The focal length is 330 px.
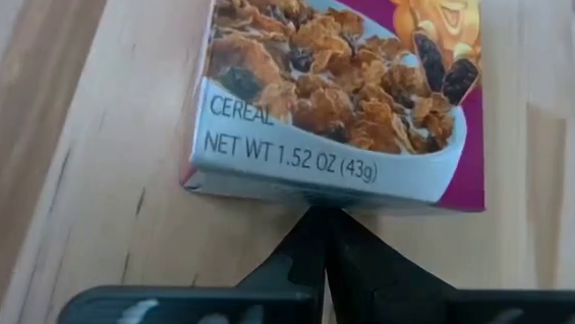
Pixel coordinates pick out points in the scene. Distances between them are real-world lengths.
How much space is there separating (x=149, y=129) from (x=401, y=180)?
0.073 meters

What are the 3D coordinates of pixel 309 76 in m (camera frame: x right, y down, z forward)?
(0.005, -0.019, 0.074)

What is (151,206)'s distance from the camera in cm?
9.6

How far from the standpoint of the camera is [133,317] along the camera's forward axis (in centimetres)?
3.6

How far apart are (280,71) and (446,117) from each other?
0.149ft

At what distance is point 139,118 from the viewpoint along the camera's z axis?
3.89 inches

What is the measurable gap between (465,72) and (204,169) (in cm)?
7.4

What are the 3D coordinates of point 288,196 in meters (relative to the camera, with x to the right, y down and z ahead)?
(0.000, 0.009, 0.090)

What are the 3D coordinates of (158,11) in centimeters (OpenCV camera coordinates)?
(-4.1, -4.8, 10.6)

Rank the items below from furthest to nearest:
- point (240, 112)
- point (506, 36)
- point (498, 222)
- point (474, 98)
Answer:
point (506, 36), point (498, 222), point (474, 98), point (240, 112)

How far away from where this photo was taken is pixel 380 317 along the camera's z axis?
0.183ft

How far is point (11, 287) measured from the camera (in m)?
0.082

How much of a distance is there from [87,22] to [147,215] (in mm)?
59

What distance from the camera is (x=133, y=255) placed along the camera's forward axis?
0.092 m

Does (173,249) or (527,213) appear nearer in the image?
(173,249)

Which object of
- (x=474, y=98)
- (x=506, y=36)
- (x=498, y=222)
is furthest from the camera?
(x=506, y=36)

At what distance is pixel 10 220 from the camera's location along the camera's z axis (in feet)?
0.276

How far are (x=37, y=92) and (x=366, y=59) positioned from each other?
88 millimetres

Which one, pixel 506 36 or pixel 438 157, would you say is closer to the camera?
pixel 438 157

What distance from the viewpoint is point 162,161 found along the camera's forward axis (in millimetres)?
99

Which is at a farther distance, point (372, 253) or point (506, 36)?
point (506, 36)

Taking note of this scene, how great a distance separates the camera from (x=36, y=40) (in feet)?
0.304

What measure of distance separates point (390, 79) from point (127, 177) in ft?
0.251
